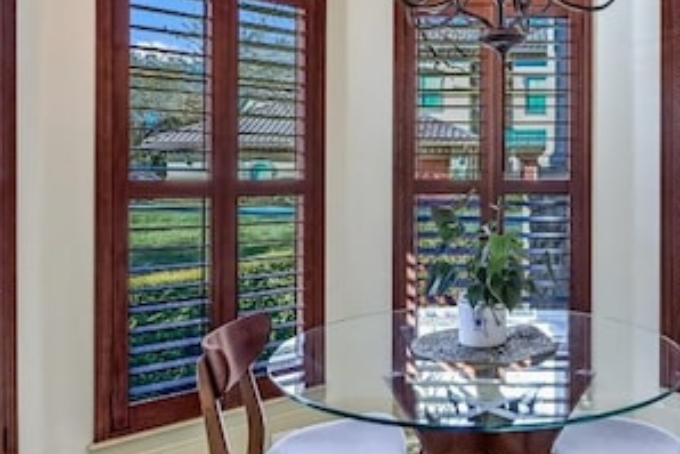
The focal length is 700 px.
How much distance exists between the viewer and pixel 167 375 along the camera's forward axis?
329 cm

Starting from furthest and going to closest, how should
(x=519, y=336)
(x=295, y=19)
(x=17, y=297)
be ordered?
(x=295, y=19)
(x=17, y=297)
(x=519, y=336)

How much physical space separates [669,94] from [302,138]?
1.83m

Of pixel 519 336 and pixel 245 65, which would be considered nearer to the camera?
pixel 519 336

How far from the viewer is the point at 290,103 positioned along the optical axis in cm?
349

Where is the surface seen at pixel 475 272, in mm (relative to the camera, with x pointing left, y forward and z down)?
(-439, 2195, 146)

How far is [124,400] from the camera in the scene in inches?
126

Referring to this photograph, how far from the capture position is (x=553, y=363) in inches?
83.4

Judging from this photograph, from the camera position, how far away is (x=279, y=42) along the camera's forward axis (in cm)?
344

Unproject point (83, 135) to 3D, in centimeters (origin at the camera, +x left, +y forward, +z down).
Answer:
(99, 306, -38)

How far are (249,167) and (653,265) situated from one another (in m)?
2.02

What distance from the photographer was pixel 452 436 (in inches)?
74.1

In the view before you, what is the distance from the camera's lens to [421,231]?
358cm

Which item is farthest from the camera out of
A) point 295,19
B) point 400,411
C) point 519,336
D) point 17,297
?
point 295,19

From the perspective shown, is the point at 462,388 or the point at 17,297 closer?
the point at 462,388

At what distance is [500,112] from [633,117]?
682mm

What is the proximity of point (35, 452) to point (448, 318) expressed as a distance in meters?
1.66

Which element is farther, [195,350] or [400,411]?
[195,350]

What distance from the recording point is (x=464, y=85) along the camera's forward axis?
11.4 feet

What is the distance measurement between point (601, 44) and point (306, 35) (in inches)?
58.4

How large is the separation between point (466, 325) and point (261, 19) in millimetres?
1882

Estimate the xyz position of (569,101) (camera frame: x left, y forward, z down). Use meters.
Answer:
(-1.17, 3.38, -0.64)

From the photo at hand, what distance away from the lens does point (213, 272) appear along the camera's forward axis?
3.33 m
